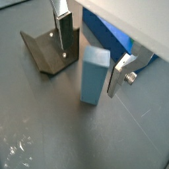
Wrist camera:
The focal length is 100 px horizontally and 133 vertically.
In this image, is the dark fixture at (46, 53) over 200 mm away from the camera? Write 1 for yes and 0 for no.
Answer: 1
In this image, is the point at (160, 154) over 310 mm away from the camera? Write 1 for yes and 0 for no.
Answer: 0
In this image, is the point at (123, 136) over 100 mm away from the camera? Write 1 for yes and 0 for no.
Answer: 1
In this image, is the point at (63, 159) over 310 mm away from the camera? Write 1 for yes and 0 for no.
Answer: 0
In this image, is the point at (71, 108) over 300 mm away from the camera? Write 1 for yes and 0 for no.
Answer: 0
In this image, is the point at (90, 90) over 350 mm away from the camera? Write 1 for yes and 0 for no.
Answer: 0
